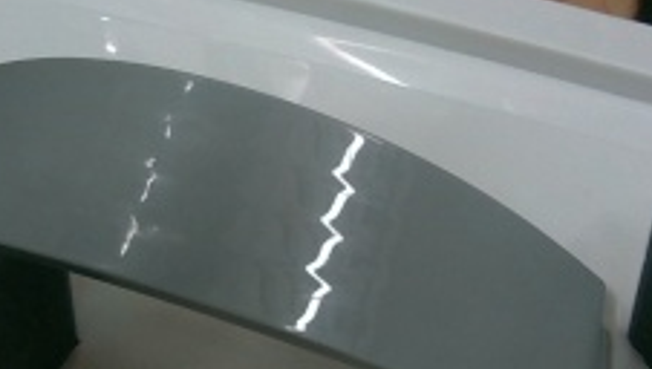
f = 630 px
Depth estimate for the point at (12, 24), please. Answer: The depth is 14.9 centimeters.
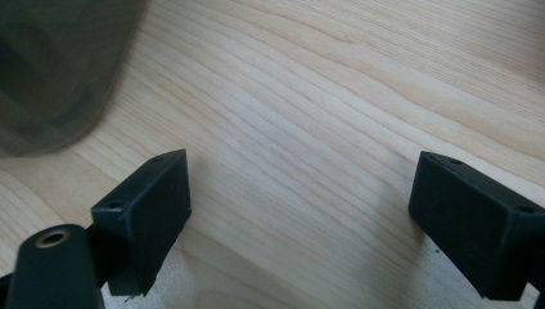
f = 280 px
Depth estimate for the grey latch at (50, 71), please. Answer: The depth is 13.1 centimeters.
